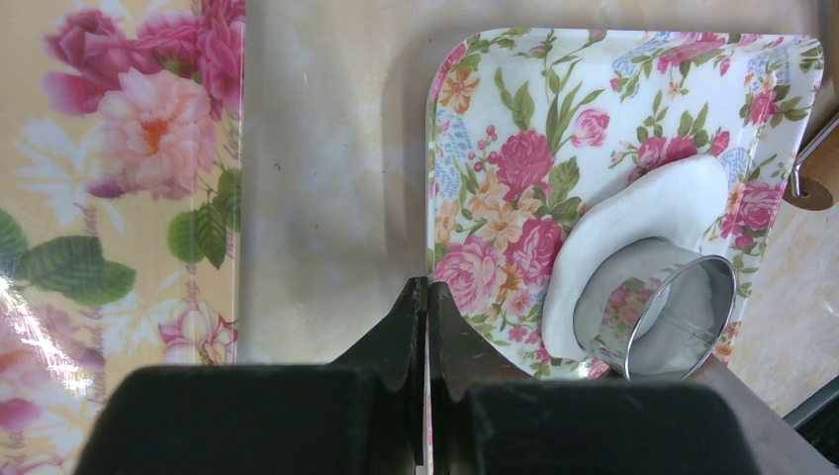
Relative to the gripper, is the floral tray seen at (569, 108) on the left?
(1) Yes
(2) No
2

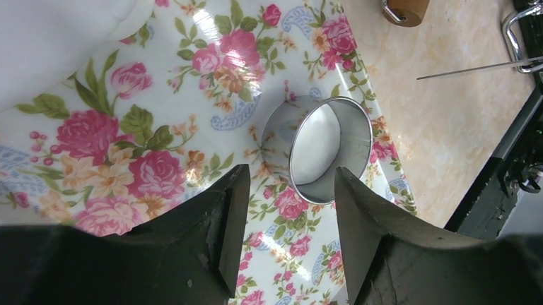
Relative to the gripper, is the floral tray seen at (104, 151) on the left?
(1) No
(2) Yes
2

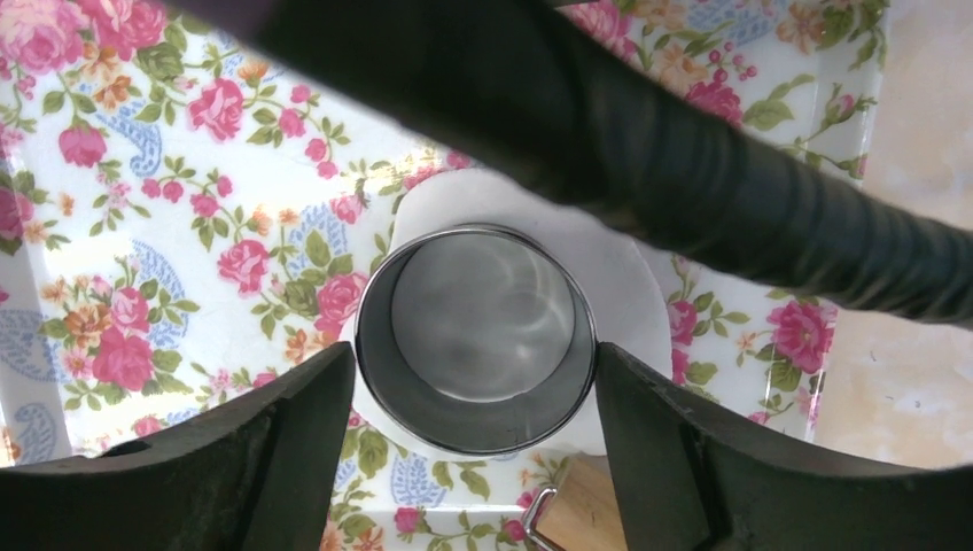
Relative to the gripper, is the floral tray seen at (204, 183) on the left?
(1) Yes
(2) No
1

